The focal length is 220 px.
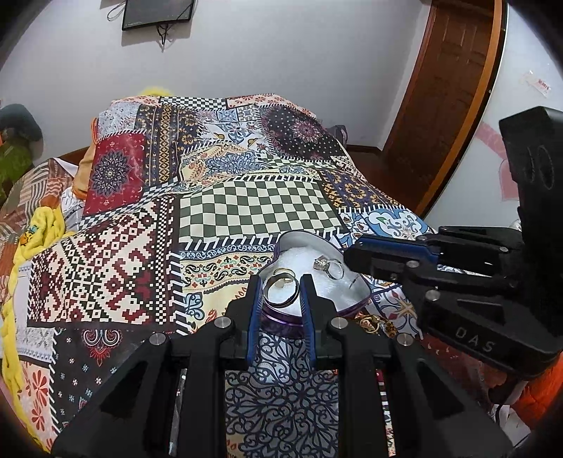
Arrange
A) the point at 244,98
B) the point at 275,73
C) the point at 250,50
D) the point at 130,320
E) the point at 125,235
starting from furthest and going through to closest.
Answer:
the point at 275,73
the point at 250,50
the point at 244,98
the point at 125,235
the point at 130,320

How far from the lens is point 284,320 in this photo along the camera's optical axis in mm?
146

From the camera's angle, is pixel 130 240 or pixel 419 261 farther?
pixel 130 240

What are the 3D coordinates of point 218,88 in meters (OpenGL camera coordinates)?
(-0.406, 0.875, -1.119)

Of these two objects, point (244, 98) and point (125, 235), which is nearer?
point (125, 235)

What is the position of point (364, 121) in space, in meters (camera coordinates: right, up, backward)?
(0.772, 0.997, -1.767)

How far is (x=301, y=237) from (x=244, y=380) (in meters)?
0.142

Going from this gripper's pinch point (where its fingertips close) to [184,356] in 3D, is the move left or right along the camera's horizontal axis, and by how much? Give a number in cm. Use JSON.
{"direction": "left", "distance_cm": 3.4}

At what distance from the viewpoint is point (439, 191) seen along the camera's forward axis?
39.59 inches

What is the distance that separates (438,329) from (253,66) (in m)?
1.497

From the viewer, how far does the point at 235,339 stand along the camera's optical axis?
0.237 feet

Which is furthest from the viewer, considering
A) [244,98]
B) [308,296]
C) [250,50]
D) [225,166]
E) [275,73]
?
[275,73]

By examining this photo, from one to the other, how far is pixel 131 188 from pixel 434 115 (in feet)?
6.834

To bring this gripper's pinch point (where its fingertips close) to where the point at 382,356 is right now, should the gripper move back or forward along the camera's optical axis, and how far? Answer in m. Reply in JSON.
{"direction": "back", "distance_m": 0.069}

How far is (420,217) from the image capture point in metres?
1.149

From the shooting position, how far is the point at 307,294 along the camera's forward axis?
10.2 centimetres

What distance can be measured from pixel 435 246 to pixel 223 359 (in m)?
0.136

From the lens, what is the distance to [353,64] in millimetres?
1276

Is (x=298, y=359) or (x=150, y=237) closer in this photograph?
(x=298, y=359)

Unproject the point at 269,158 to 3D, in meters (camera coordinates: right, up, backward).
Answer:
(-0.027, 0.144, -0.437)

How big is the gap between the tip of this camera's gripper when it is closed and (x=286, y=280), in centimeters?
5.2

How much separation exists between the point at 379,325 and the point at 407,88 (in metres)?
2.215

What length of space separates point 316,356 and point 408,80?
7.571ft

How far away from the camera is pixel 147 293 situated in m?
0.169

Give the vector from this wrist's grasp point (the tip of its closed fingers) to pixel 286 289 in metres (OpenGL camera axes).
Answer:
(0.003, -0.017, -0.044)

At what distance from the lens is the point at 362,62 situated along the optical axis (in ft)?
4.180

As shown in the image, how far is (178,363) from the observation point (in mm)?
60
